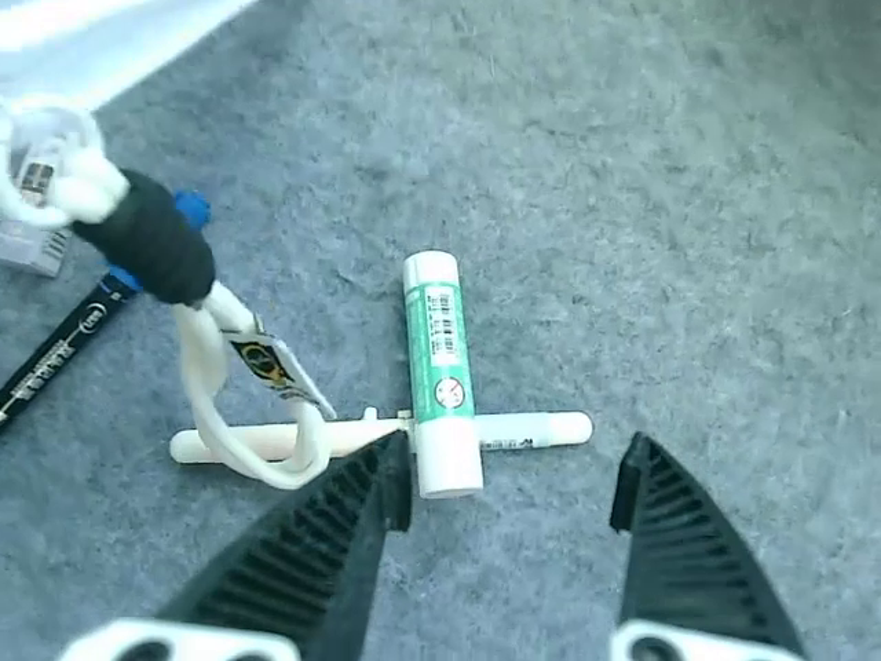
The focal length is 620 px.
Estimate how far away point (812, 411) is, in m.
0.216
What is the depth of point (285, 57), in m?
0.240
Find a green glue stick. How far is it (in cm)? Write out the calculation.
Position in the image: (445, 427)
Endpoints: (422, 253), (453, 496)
Apparent size = √((453 - 422)² + (496 - 253)²) = 245 px
True size ≈ 8.1 cm
Depth = focal length · true size / apparent size = 620 · 8.1 / 245 = 20.5 cm
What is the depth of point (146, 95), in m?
0.237
